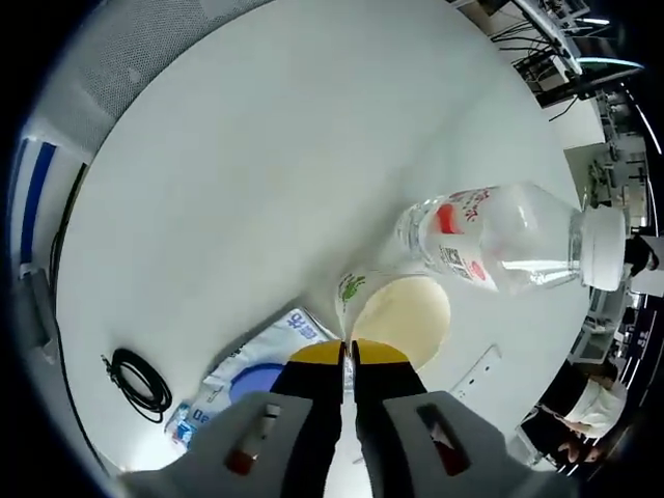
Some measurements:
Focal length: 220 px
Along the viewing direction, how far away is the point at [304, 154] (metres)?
Looks like 0.175 metres.
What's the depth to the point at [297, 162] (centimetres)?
Approximately 17.4 centimetres.
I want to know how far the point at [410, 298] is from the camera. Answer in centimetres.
It's about 11.0 centimetres away.
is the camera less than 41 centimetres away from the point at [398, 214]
yep
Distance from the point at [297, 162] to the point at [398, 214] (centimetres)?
Straight line: 10.2 centimetres.
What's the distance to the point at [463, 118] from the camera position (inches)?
Its depth is about 8.1 inches.
